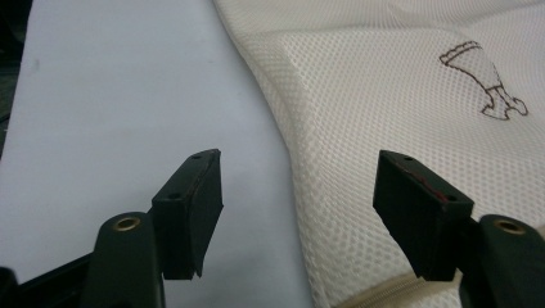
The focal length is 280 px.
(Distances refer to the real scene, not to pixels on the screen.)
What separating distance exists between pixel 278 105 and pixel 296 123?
0.065 ft

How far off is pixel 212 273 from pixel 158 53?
0.163 meters

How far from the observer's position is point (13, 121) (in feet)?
0.513

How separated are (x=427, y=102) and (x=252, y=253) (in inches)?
7.10

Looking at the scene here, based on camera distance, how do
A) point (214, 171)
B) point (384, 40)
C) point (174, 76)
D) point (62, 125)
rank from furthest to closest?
point (384, 40)
point (174, 76)
point (62, 125)
point (214, 171)

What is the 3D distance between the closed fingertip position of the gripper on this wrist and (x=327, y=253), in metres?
0.051

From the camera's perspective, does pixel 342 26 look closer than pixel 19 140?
No

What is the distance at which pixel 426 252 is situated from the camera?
7.4cm

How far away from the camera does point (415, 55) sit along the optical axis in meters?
0.234

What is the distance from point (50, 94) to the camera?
0.559ft

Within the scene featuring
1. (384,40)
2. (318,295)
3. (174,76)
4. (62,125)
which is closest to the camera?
(318,295)

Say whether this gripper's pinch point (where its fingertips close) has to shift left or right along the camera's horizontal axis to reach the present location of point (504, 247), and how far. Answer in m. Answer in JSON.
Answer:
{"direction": "right", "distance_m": 0.039}

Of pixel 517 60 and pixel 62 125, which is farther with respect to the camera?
pixel 517 60

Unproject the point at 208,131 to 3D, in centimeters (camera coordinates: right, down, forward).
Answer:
(-3.9, -1.4, 17.1)

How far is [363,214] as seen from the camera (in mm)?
153

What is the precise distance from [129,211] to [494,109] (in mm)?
264

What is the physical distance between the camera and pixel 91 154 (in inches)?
5.94

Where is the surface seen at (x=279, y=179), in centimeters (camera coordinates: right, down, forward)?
(0.4, 1.4, 15.9)

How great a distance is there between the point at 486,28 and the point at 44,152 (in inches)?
15.25

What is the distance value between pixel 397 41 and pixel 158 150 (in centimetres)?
21.1

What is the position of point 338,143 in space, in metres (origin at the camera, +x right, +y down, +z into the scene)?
(0.043, -0.007, 0.180)

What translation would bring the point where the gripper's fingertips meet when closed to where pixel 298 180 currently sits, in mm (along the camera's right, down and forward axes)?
(5, 7, 38)

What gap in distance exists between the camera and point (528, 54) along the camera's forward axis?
0.261 meters

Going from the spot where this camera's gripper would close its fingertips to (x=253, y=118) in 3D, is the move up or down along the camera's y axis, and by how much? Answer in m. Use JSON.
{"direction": "up", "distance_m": 0.031}

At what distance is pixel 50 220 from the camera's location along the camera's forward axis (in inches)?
5.08

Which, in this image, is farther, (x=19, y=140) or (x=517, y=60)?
(x=517, y=60)

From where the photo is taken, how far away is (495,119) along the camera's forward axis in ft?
0.687
